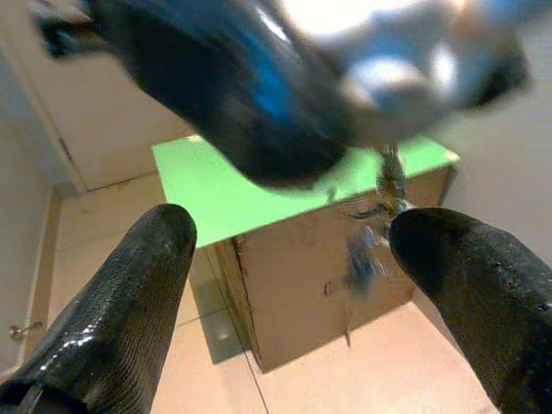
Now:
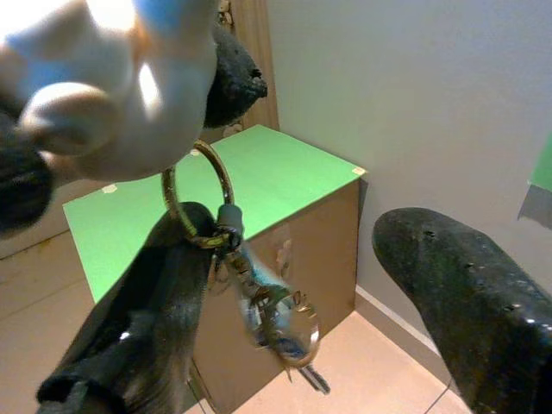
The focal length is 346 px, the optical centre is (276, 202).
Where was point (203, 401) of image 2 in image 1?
[249, 353]
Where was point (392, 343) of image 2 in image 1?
[446, 341]
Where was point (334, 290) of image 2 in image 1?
[396, 275]
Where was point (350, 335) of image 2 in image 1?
[403, 324]
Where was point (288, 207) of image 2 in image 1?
[369, 181]
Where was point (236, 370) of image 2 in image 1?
[287, 330]
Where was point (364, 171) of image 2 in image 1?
[457, 157]
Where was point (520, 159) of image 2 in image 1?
out of view
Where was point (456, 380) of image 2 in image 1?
on the gripper
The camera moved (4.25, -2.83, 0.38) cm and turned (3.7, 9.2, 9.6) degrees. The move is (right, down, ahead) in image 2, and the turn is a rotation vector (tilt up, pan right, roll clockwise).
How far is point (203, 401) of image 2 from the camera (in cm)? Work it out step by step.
Match in image 1: (249, 353)
Lens distortion: small
Without the rotation = (249, 353) rotated by (-3.7, -9.2, -9.6) degrees = (220, 391)
Disparity in x = 220 - 203 = 17 px
Pixels from centre = 220 - 276 = -56 px
Depth = (focal length * move right - pixels from centre * move ahead) / disparity = (346 * 4.25 - (-56) * 0.38) / 17 = (1470.5 - (-21.28)) / 17 = 1491.78 / 17 = 87.8 cm
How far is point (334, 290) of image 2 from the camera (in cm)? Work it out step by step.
Match in image 1: (396, 275)
Lens distortion: small
Without the rotation = (396, 275) rotated by (-3.7, -9.2, -9.6) degrees = (350, 279)
Disparity in x = 350 - 334 = 16 px
Pixels from centre = 350 - 276 = 74 px
Depth = (focal length * move right - pixels from centre * move ahead) / disparity = (346 * 4.25 - 74 * 0.38) / 16 = (1470.5 - 28.12) / 16 = 1442.38 / 16 = 90.1 cm
